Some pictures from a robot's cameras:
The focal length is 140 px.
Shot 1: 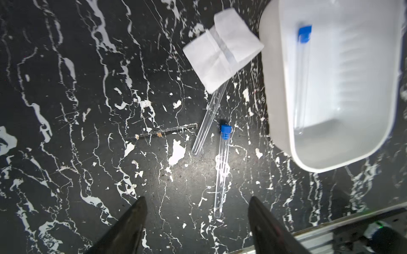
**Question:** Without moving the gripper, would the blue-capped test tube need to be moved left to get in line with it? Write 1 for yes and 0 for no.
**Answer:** 1

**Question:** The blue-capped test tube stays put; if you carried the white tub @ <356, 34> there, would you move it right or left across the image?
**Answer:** left

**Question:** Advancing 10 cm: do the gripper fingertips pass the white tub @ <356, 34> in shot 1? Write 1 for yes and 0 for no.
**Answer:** 0

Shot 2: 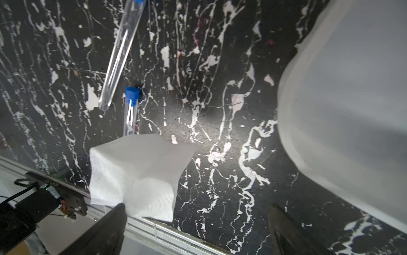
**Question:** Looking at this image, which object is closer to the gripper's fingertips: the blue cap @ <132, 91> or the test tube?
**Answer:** blue cap

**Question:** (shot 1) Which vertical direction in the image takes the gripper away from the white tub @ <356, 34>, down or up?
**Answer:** down

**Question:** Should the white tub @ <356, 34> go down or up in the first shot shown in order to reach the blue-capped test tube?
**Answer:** down

